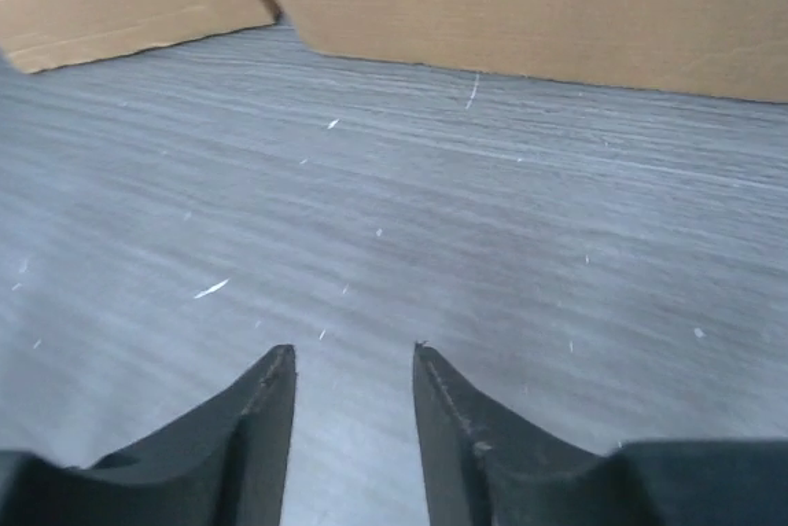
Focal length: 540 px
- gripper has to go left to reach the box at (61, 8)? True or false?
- true
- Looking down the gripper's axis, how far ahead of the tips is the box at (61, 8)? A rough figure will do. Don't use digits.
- thirty-one centimetres
